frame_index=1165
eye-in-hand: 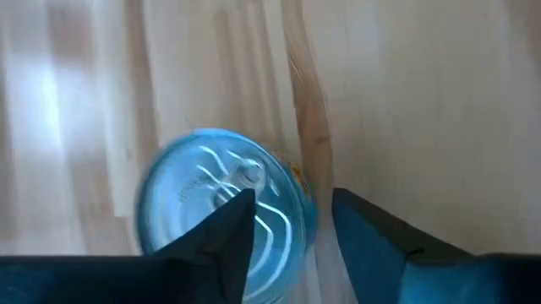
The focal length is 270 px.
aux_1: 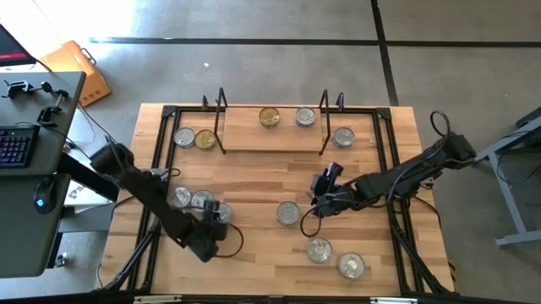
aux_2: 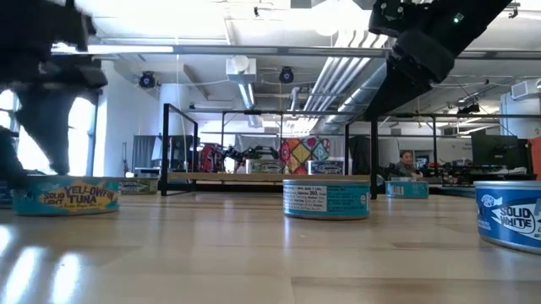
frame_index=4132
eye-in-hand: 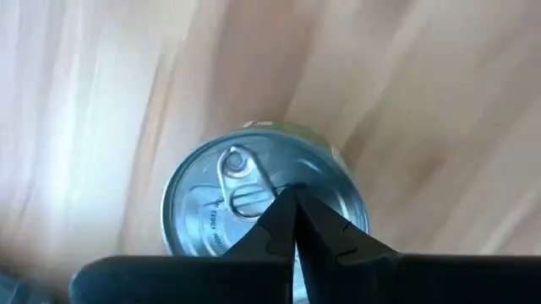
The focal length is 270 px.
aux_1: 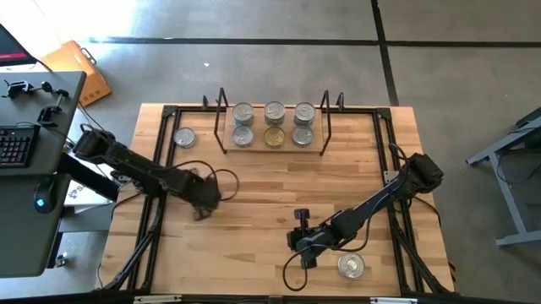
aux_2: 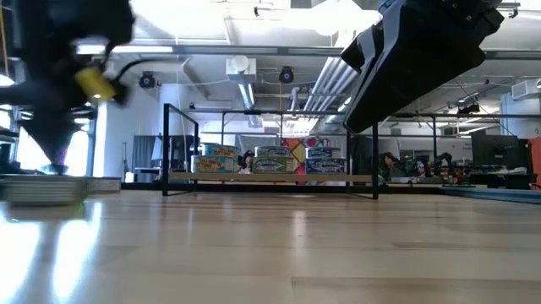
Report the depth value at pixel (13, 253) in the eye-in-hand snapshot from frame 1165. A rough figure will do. approx. 21 centimeters
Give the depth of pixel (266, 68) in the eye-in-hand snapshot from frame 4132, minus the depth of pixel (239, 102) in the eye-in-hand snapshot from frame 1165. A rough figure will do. -3 centimeters
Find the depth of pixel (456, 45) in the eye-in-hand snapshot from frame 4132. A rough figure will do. approx. 11 centimeters
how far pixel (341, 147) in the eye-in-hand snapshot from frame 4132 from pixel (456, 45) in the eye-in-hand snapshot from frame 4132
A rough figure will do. approx. 6 centimeters
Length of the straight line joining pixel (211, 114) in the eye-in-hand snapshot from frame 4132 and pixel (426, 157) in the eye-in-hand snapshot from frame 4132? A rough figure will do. approx. 10 centimeters
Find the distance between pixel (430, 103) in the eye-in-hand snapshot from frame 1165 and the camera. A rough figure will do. approx. 12 centimeters
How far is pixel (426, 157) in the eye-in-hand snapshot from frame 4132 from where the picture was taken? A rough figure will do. approx. 12 centimeters
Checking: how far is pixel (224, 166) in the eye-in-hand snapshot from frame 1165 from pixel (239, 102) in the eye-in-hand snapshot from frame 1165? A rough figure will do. approx. 4 centimeters
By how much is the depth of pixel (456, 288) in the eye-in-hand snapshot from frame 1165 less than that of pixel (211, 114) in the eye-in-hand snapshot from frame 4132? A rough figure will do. 8 centimeters
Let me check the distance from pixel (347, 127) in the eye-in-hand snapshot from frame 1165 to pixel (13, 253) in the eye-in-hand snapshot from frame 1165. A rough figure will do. approx. 27 centimeters
